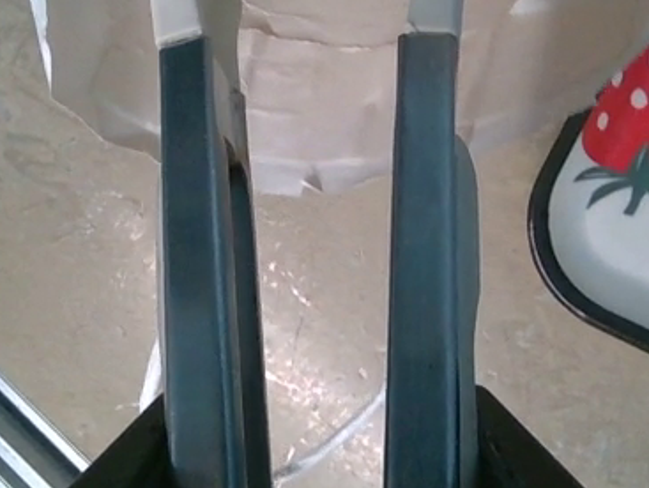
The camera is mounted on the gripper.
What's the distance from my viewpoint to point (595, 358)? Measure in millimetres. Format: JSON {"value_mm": 291}
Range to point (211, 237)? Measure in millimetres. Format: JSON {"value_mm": 86}
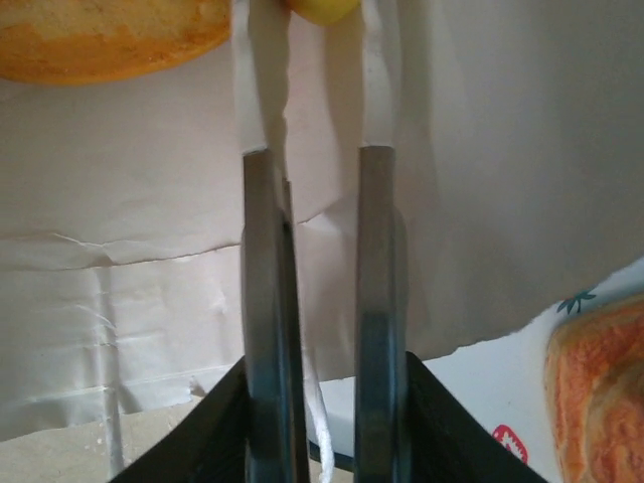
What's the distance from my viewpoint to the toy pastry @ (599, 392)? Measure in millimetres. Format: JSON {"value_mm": 212}
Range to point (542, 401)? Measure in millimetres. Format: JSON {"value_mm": 242}
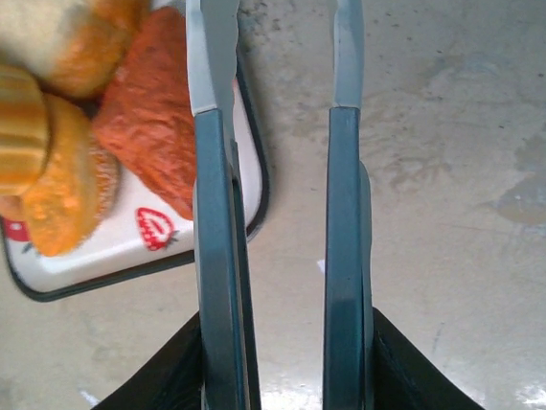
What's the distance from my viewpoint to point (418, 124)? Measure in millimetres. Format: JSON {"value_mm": 215}
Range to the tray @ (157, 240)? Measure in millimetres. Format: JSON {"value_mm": 287}
